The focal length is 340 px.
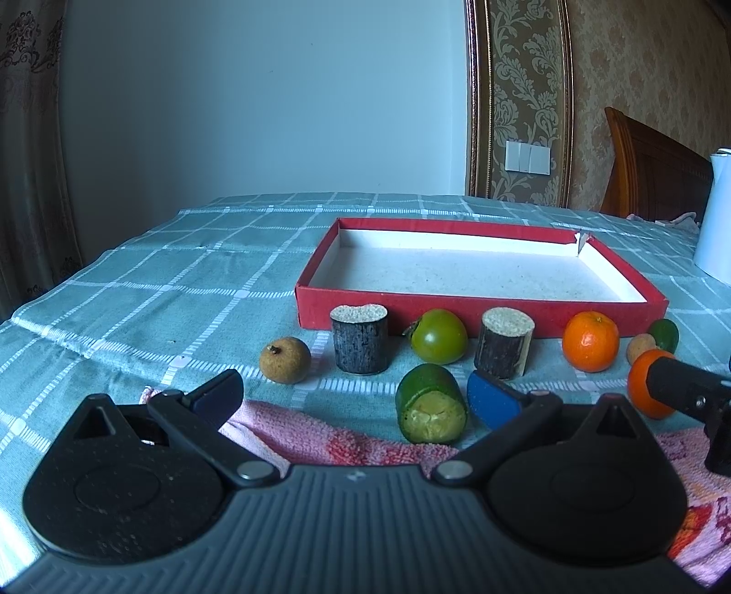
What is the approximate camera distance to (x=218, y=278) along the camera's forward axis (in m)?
0.329

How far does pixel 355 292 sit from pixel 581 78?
1.257 metres

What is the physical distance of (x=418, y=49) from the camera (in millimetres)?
780

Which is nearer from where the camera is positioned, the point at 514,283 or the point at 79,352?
the point at 79,352

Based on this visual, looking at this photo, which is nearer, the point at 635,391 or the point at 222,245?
the point at 635,391

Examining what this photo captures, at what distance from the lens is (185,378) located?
7.56 inches

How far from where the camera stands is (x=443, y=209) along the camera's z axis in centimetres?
58.6

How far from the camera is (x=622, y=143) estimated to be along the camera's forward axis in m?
0.856

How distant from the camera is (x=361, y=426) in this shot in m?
0.165

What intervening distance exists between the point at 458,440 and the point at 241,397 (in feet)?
0.343

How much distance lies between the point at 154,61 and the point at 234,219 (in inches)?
26.18

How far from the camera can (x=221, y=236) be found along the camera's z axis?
457 mm

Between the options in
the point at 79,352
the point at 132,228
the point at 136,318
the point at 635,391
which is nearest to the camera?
the point at 635,391

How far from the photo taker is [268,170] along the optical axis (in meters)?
0.885

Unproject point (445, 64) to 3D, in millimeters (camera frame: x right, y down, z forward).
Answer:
(261, -653, 805)

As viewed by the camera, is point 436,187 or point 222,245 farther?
point 436,187

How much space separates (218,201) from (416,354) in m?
0.670

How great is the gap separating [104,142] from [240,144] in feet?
1.471

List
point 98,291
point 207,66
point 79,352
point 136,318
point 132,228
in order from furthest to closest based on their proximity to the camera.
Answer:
1. point 132,228
2. point 207,66
3. point 98,291
4. point 136,318
5. point 79,352

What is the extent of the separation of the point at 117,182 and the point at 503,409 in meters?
1.101

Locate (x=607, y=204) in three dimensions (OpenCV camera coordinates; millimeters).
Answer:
(948, -320, 990)

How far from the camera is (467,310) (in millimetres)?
216

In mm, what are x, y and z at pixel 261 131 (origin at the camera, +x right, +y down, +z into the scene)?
(-258, -432, 837)
